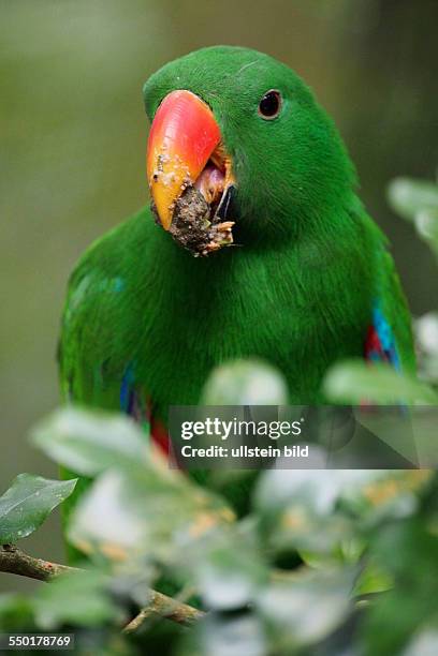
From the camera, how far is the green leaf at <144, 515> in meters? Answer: 0.450 meters
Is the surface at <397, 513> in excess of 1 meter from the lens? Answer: No
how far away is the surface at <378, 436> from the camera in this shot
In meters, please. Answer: 0.530 meters
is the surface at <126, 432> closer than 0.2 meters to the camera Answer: No
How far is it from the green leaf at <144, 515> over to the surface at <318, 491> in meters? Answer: 0.054 meters
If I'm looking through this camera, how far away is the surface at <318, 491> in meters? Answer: 0.456 meters
